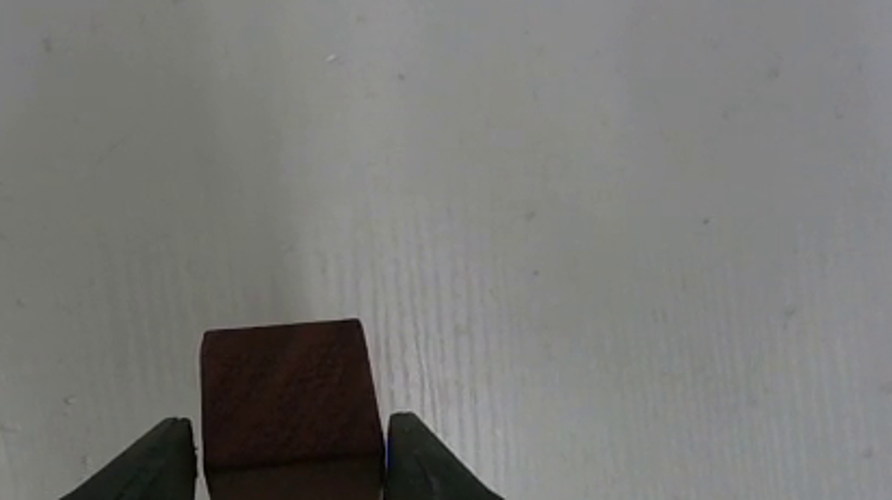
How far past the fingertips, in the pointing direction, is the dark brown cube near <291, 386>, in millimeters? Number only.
6

